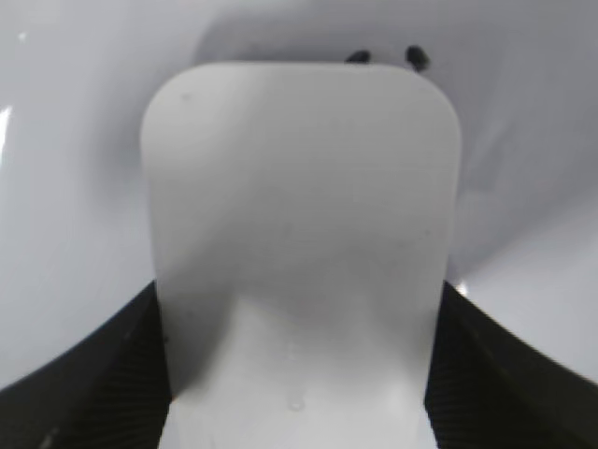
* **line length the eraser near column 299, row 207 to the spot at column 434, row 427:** 6 cm
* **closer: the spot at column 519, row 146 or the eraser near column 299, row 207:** The eraser near column 299, row 207
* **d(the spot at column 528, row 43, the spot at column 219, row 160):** 8 cm
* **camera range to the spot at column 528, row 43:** 11 cm
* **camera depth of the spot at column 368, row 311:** 10 cm
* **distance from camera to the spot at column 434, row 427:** 10 cm
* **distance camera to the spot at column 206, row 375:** 11 cm
